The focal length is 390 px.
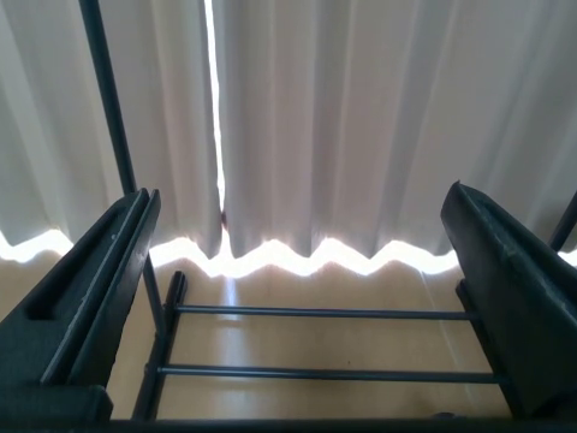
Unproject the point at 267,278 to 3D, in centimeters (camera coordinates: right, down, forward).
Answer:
(-5.7, 16.4, 104.9)

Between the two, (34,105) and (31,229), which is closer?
(34,105)

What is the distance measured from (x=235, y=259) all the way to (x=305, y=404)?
42.8 centimetres

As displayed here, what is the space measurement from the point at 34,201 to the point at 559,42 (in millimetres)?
1276

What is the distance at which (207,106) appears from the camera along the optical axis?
83.2 centimetres

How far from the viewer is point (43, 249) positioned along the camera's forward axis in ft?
3.579

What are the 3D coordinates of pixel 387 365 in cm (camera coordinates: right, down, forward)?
(21.4, 32.2, 86.0)

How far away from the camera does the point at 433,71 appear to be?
2.680 ft

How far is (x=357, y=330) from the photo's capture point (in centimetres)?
92.6

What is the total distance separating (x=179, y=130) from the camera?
0.894 metres

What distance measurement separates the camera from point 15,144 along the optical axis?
922mm

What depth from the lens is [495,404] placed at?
0.796m

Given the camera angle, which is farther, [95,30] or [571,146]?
[571,146]

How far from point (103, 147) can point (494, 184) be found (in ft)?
3.119

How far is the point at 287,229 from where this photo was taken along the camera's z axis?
3.422 ft

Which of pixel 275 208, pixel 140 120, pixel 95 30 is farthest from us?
pixel 275 208

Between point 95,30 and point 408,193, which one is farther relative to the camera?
point 408,193

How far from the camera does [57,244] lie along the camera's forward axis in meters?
1.093

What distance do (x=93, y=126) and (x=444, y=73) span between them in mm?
783

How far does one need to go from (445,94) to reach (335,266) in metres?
0.506

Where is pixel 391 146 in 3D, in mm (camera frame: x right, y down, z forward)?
(229, -158, 891)

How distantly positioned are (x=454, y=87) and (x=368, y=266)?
1.624 ft

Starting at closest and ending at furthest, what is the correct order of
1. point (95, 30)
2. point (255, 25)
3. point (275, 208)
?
point (95, 30) → point (255, 25) → point (275, 208)
